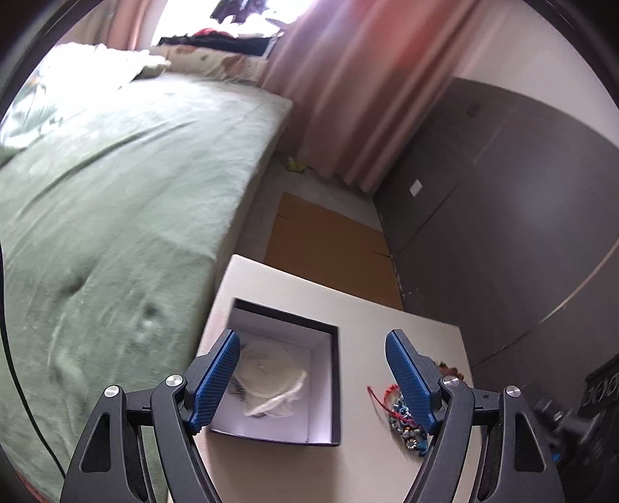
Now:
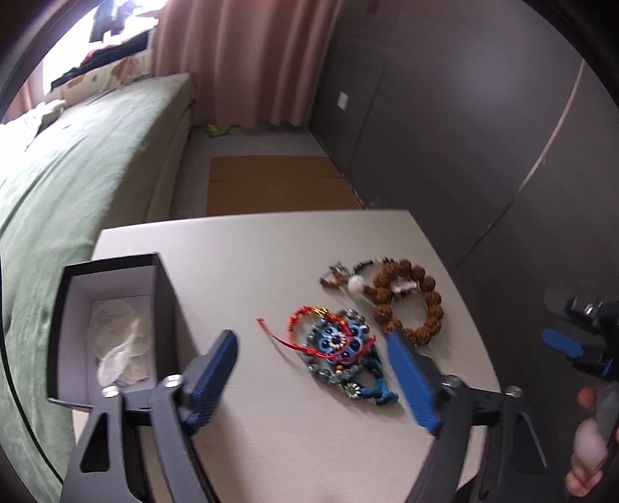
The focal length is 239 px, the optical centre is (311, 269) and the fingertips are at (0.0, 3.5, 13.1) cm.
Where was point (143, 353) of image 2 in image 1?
[299, 398]
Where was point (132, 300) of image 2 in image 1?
[286, 348]
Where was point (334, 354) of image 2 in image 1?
[407, 419]
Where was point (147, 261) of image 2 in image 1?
[325, 330]
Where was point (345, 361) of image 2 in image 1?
[412, 425]
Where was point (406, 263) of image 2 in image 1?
[454, 370]
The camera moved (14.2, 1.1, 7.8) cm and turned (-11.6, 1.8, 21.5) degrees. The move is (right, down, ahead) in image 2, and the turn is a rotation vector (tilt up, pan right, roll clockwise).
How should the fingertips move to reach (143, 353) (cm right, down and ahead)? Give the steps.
Same point in image 1: (299, 398)
Lens distortion: too large to triangulate
Estimated depth: about 13.7 cm
Right of the camera: about -12.6 cm
Down from the camera: about 6.3 cm
Offset = (right, down, depth) - fingertips = (-12.6, 6.3, 13.7) - (0.0, 3.5, 13.1) = (-12.6, 2.8, 0.6) cm
Is that point where the fingertips would close? no
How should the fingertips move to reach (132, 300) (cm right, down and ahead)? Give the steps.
Same point in image 1: (286, 348)
Lens distortion: too large to triangulate
Estimated depth: about 17.2 cm
Right of the camera: about -16.4 cm
Down from the camera: about 2.9 cm
Offset = (right, down, depth) - fingertips = (-16.4, 2.9, 17.2) - (0.0, 3.5, 13.1) = (-16.4, -0.6, 4.1) cm
Is that point where the fingertips would close? no
